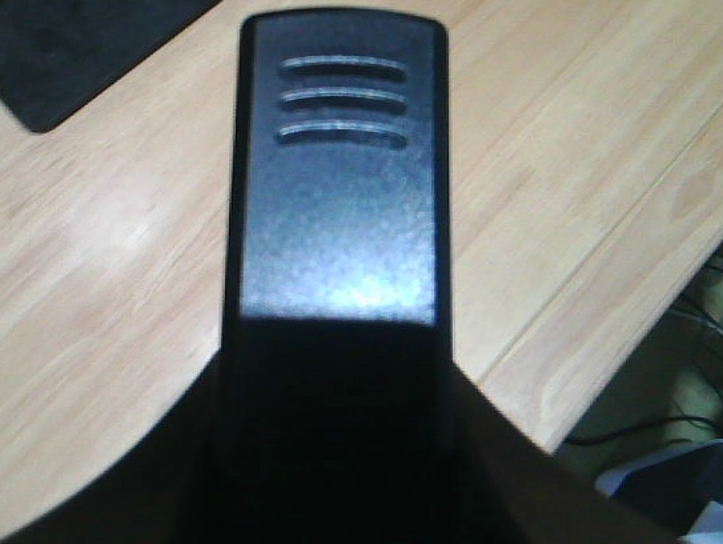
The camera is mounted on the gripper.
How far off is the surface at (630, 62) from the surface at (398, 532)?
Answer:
38.4 cm
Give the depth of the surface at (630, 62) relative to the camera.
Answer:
38.6 cm
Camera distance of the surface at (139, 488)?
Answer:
7.3 cm
